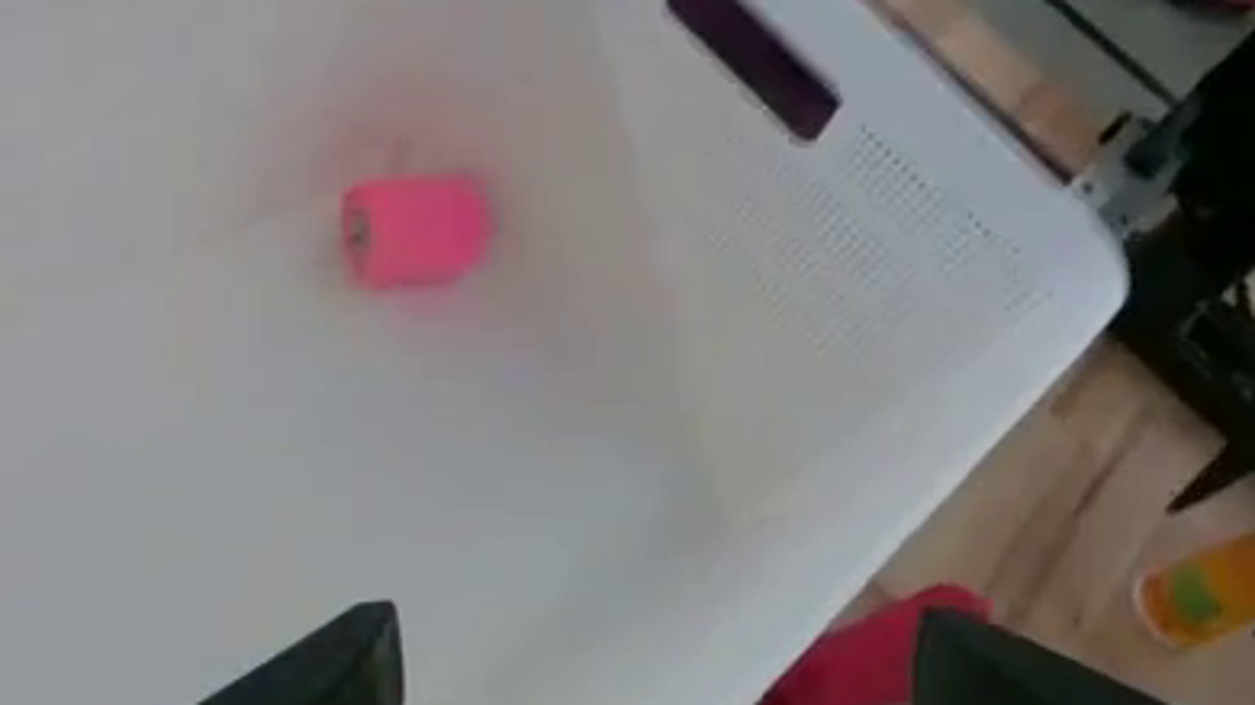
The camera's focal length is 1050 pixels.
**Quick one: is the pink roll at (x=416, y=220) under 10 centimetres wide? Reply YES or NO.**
YES

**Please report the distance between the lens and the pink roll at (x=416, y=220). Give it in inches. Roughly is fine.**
Looks like 19 inches.

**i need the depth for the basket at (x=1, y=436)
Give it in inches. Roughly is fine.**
I'd estimate 16 inches.

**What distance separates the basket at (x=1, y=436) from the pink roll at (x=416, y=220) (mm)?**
It's about 197 millimetres.

